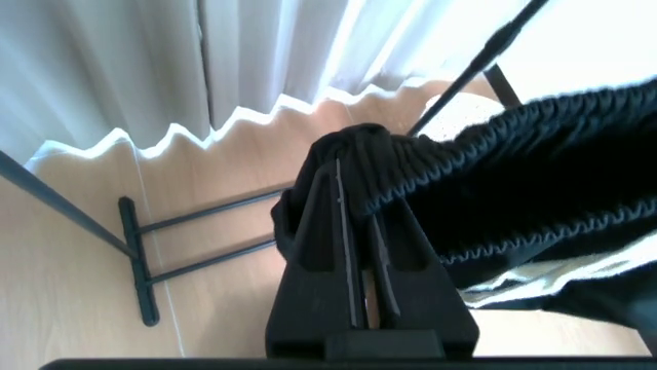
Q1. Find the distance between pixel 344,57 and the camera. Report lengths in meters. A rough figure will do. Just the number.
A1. 1.07

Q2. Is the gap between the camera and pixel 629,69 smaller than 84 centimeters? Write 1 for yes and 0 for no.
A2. 0

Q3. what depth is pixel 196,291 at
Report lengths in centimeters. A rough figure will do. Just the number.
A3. 102

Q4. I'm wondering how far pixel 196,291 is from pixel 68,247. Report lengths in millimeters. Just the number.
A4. 395

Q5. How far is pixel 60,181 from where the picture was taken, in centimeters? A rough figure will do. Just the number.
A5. 103

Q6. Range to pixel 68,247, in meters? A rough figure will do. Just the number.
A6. 0.98

